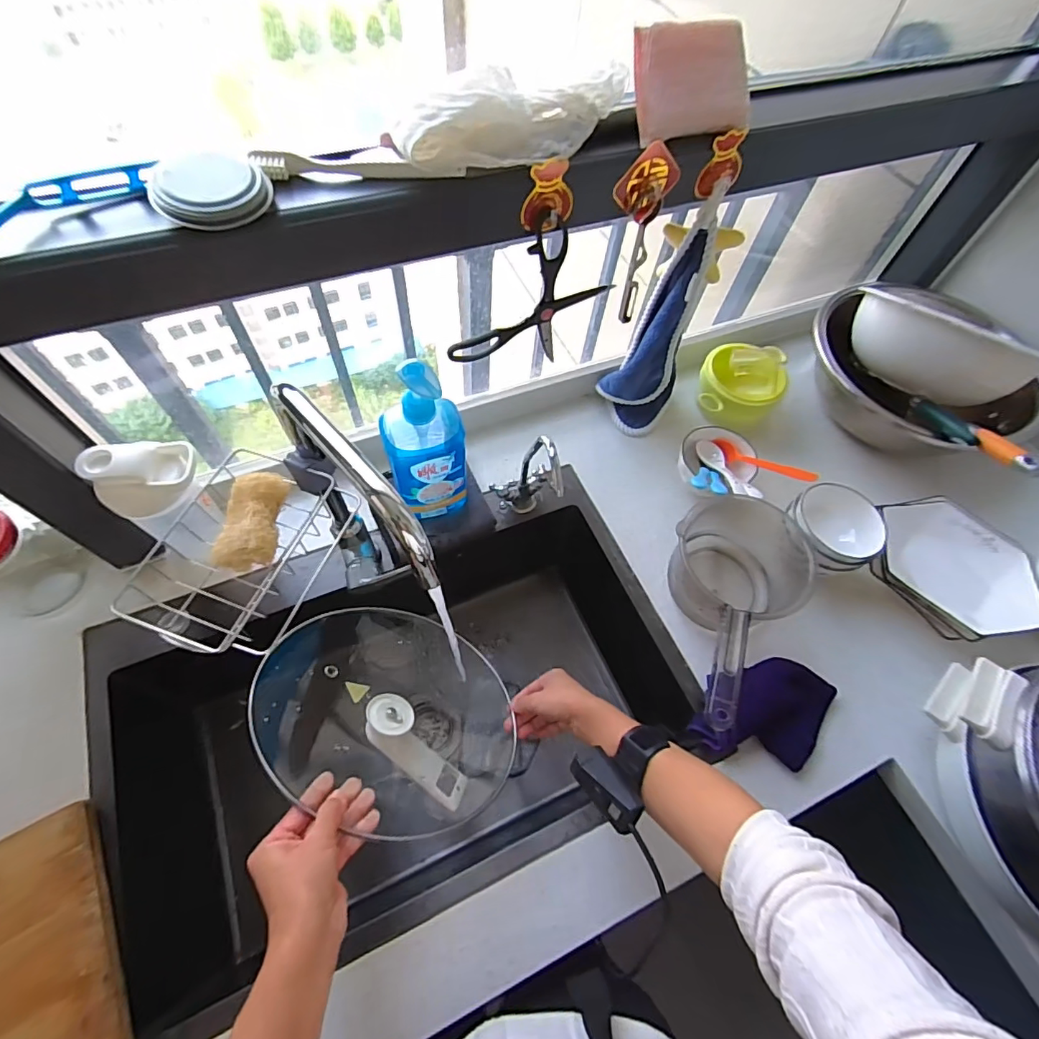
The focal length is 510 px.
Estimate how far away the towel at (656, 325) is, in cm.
70.8
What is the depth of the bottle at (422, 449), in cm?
60.6
